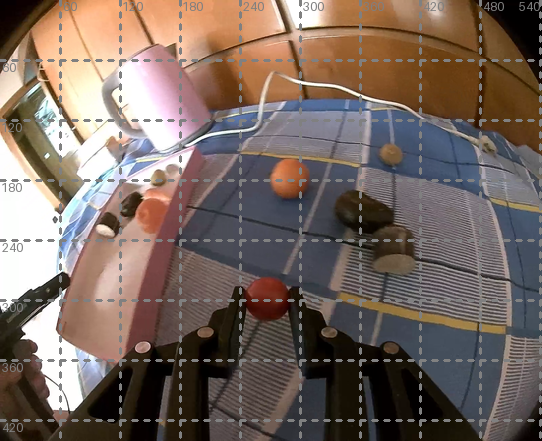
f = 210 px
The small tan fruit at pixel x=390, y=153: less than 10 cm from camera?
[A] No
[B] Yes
[A]
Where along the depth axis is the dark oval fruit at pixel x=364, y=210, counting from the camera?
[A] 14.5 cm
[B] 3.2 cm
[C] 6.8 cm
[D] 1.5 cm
[A]
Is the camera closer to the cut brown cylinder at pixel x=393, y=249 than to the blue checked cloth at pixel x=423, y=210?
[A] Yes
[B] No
[A]
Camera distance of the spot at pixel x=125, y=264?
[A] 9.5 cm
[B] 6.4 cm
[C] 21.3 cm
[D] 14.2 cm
[C]
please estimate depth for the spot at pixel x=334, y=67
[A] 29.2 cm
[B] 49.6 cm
[A]
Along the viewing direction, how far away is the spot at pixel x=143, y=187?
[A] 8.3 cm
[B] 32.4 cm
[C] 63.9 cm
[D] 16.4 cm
[B]
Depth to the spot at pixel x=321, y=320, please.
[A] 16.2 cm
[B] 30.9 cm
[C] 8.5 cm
[C]
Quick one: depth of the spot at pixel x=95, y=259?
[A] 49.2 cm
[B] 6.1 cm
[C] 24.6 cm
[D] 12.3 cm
[C]
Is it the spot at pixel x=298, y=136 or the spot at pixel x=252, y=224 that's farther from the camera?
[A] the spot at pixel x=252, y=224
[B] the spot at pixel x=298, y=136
[B]
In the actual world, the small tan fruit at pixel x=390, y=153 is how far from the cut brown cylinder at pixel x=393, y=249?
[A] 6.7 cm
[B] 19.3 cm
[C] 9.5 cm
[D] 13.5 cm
[D]
